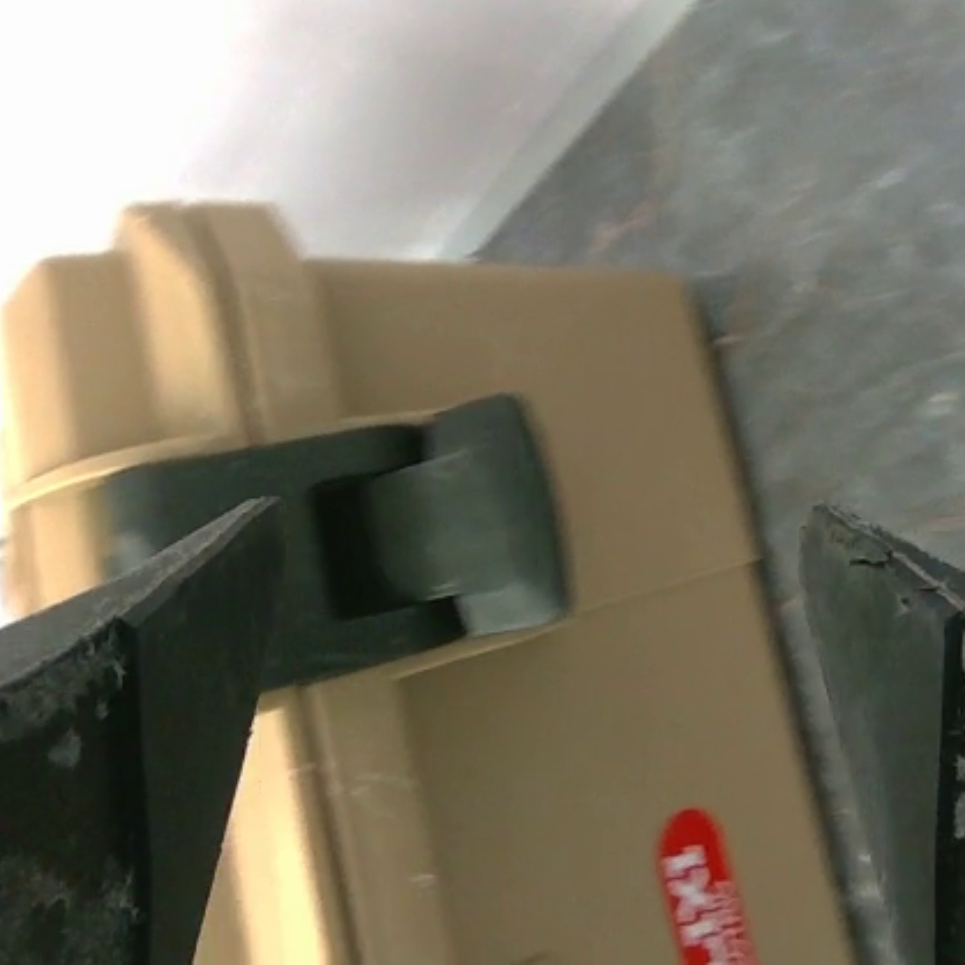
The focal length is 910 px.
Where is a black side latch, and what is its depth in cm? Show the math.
Pixel: (421, 527)
Endpoints: (315, 436), (360, 667)
Span in pixels = √((360 - 315)² + (667 - 436)²) = 235 px
True span ≈ 5.1 cm
Depth = focal length · true span / span in pixels = 910 · 5.1 / 235 = 19.7 cm
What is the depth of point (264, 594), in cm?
13.9
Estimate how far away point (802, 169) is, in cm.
28.4
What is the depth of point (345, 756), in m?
0.193
